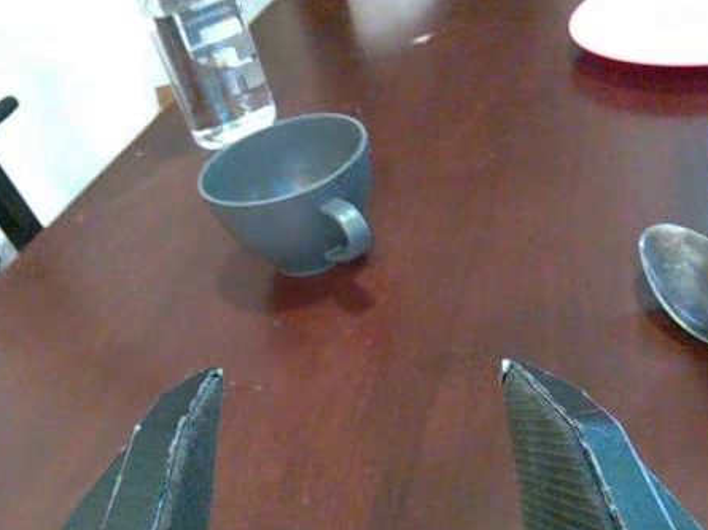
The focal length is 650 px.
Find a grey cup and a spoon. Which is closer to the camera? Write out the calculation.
Grey cup: pixel (311, 215), depth ≈ 32.0 cm
Spoon: pixel (704, 287), depth ≈ 26.0 cm
Compare the depths: 26.0 < 32.0
Closer: spoon
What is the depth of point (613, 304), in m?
0.284
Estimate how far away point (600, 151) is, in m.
0.376
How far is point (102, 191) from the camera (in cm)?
55.1
